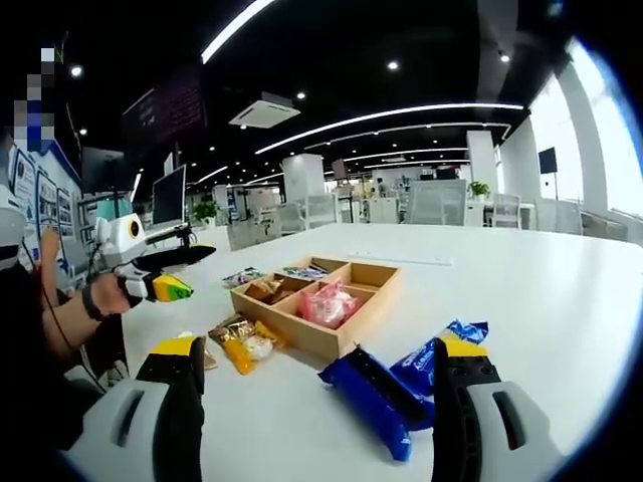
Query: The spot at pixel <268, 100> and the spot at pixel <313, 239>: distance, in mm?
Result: 2796
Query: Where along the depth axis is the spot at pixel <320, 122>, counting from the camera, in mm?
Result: 4092
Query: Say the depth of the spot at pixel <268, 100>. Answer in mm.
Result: 2552
